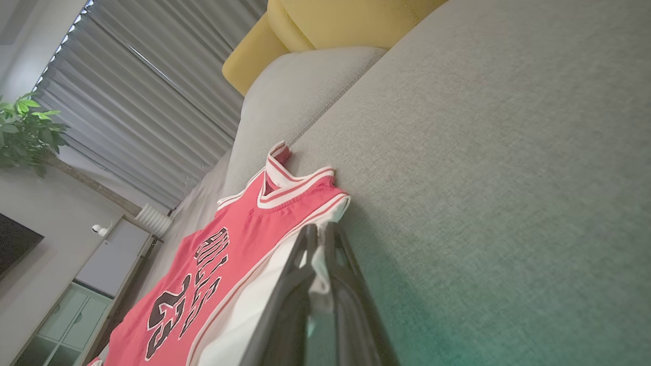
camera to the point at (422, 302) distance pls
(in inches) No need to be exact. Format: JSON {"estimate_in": 5}
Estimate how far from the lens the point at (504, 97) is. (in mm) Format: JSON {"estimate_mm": 186}
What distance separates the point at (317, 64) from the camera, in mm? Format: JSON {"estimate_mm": 853}
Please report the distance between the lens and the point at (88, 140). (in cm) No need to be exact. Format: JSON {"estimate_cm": 336}
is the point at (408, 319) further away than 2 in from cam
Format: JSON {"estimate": true}
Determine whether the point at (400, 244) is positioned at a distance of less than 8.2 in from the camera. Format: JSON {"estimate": true}
